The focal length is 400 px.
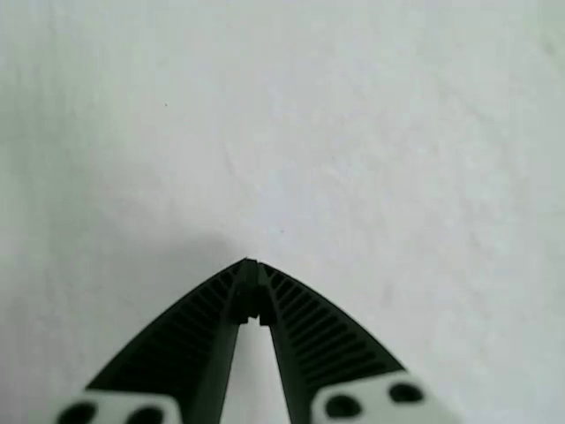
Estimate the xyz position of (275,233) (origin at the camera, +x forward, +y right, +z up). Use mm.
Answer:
(147, -2, -8)

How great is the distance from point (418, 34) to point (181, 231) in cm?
11.4

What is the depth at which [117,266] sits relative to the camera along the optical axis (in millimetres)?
152

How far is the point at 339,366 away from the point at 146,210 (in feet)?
0.322

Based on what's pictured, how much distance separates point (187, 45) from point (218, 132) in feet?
0.119

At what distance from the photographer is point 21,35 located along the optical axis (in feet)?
0.533

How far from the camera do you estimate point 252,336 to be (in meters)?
0.145

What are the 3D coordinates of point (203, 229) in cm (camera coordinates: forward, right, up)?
(14.9, -2.9, -0.7)

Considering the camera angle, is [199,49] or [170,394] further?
[199,49]

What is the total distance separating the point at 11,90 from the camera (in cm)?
16.1

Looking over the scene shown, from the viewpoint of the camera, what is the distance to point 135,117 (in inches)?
6.10

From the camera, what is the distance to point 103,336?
0.494 ft

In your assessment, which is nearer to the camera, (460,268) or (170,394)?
(170,394)

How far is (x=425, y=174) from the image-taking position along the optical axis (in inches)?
5.62

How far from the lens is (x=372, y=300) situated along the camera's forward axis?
14.2 centimetres

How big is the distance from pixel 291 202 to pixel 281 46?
0.195 ft

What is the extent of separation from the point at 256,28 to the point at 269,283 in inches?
3.85

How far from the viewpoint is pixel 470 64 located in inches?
5.66

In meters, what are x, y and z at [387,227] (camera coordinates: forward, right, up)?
(0.143, 0.038, -0.006)

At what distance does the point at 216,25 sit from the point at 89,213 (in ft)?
0.287

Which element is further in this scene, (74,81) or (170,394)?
(74,81)
